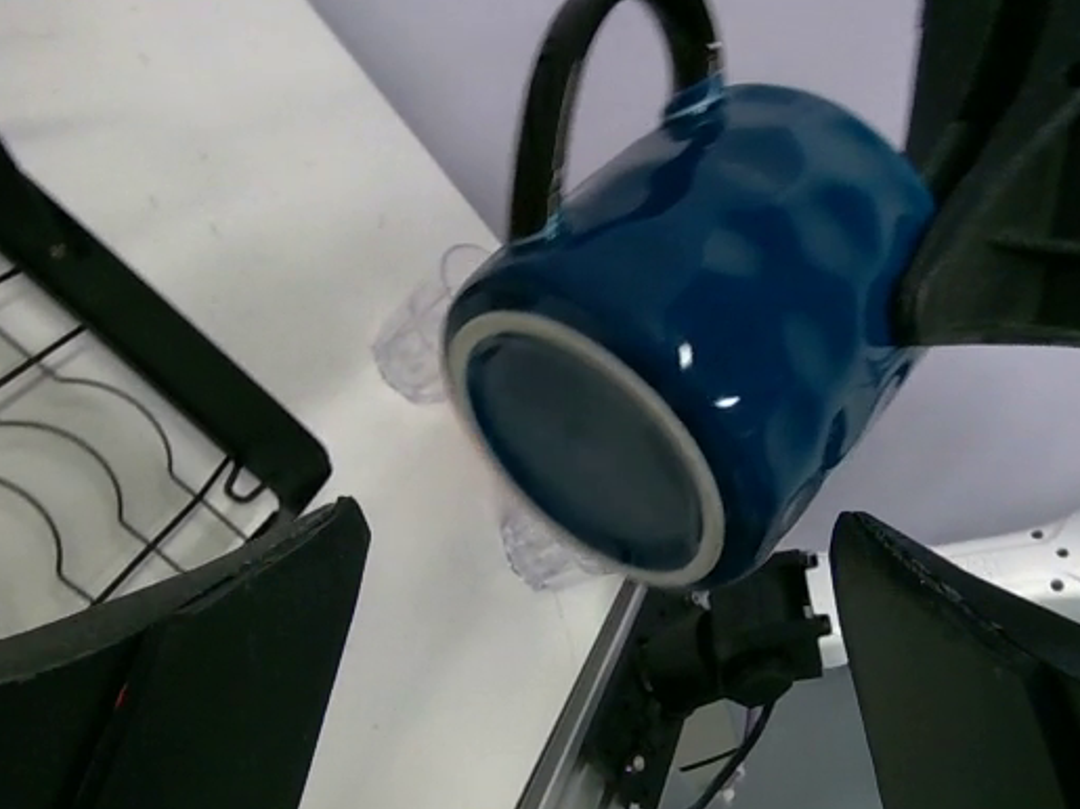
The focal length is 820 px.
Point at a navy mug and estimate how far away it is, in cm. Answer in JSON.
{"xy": [670, 353], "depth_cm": 13.7}
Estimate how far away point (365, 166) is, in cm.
65.1
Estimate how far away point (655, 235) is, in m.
0.145
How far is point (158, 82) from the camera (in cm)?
52.5
